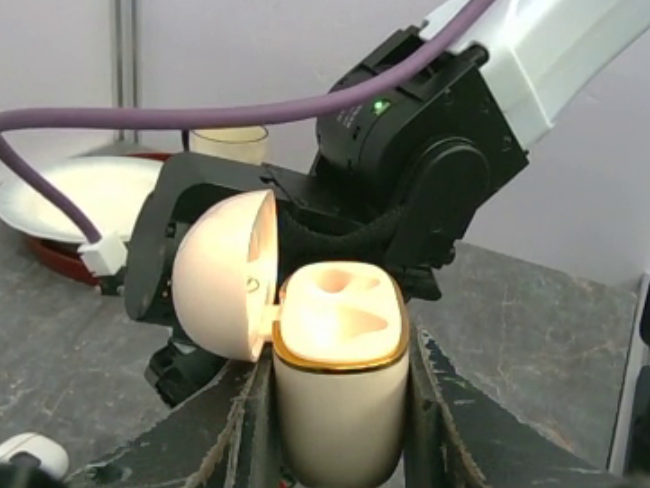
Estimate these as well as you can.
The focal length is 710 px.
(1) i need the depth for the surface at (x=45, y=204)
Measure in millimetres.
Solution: 738 mm from the camera.
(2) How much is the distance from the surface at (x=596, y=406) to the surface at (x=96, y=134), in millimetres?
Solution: I'd say 742 mm.
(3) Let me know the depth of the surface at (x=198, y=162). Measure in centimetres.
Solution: The depth is 28.3 cm.
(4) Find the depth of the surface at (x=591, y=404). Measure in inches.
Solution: Maybe 22.6 in.
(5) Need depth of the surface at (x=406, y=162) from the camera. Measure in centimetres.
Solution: Its depth is about 27.7 cm.
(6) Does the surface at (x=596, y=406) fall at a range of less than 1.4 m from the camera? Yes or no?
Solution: Yes.
